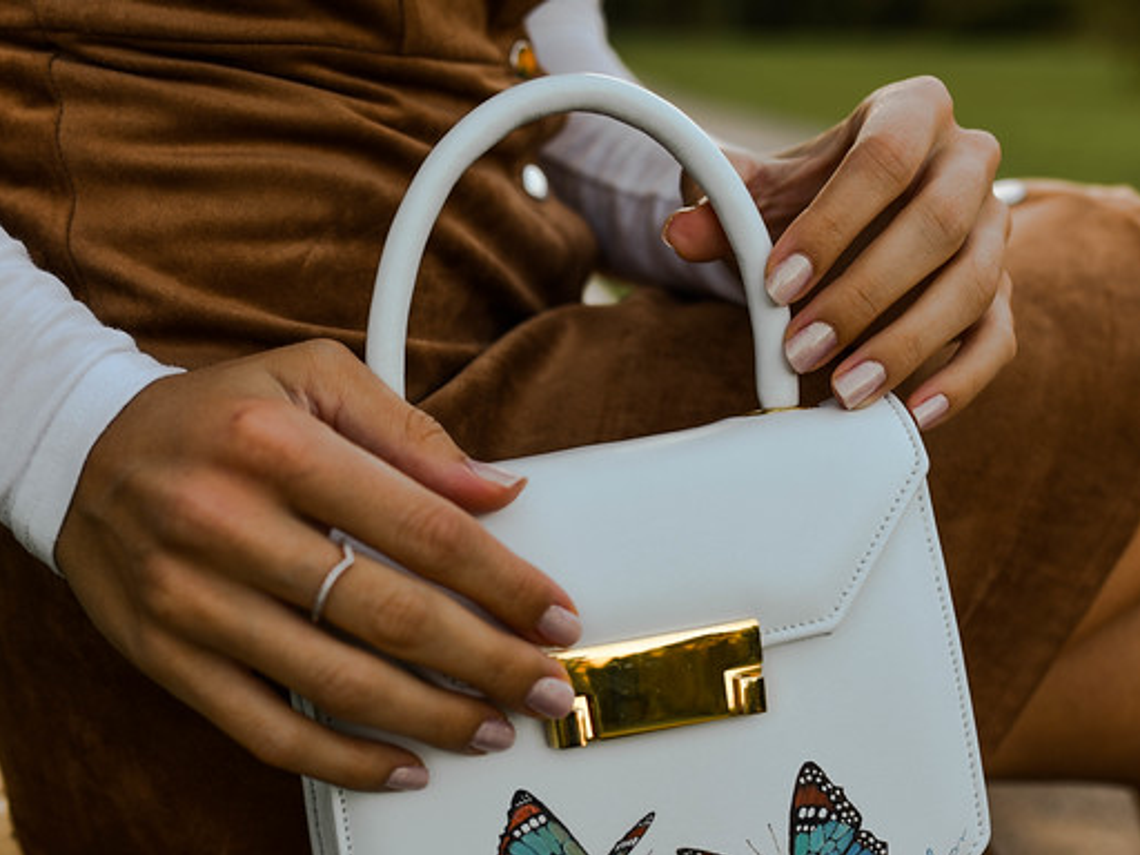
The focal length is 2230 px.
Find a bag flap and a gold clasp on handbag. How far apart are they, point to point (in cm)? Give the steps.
Bag flap: pixel (720, 522), depth ≈ 60.0 cm
Gold clasp on handbag: pixel (662, 682), depth ≈ 59.2 cm
Gap across the image ≈ 4.6 cm
Depth gap = 60.0 - 59.2 = 0.8 cm
Straight-line distance = √(gap across the image² + depth gap²) = √(4.6² + 0.8²) = 4.7 cm
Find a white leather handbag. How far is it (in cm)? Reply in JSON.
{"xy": [686, 718], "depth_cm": 59.6}
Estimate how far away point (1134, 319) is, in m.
0.681
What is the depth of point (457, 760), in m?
0.589
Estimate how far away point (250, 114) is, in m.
0.648
